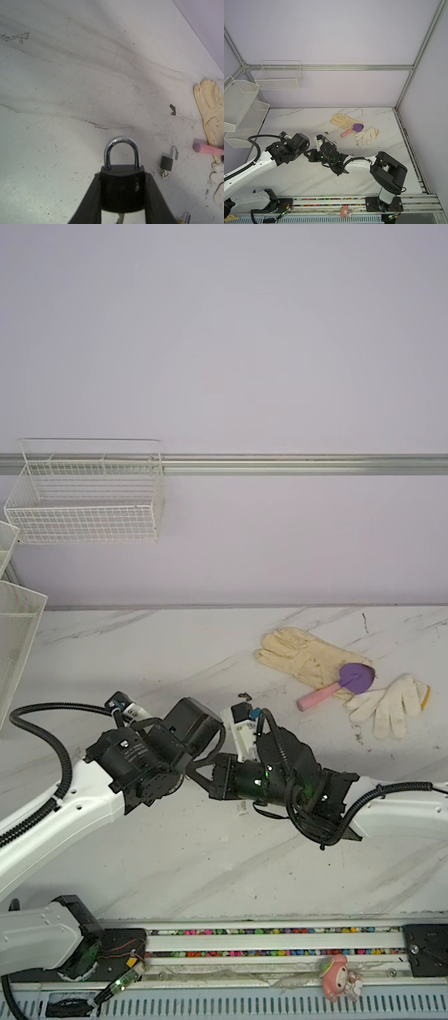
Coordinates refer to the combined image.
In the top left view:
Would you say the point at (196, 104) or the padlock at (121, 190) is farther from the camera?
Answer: The point at (196, 104)
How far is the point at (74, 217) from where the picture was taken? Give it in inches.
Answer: Roughly 2.5 in
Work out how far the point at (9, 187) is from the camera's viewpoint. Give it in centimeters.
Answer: Roughly 21.6 cm
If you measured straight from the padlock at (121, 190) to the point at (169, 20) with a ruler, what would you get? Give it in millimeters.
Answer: Roughly 458 mm
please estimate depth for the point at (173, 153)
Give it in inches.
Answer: Roughly 12.7 in
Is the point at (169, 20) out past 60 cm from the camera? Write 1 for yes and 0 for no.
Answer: 0
